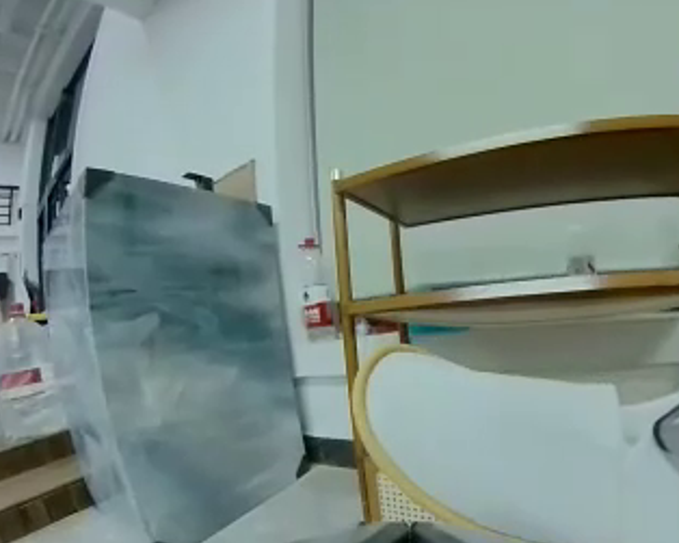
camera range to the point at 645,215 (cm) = 66
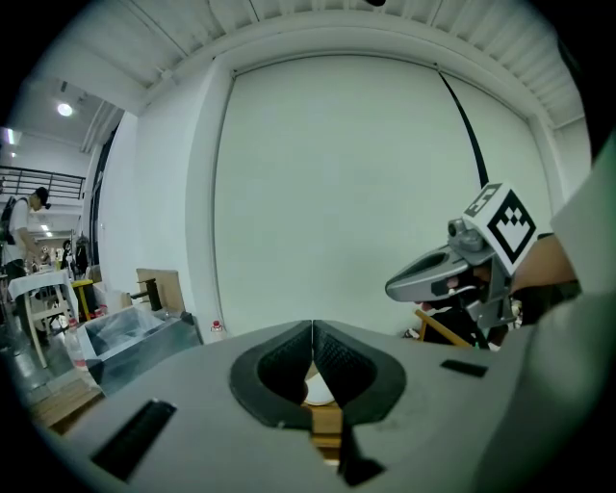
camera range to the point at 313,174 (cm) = 68
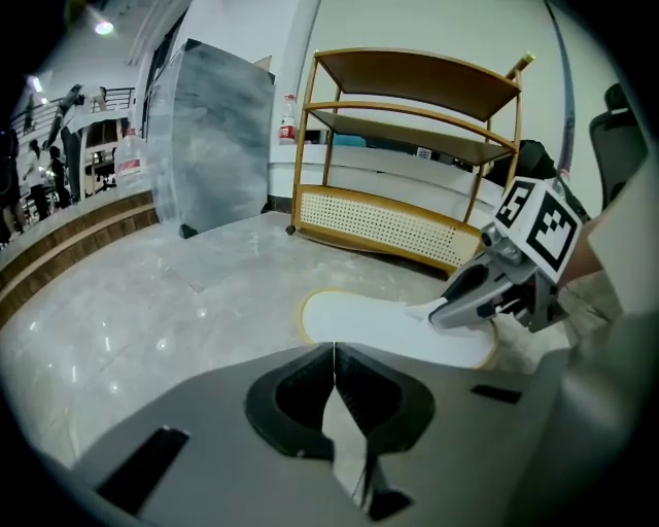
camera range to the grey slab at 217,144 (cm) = 48
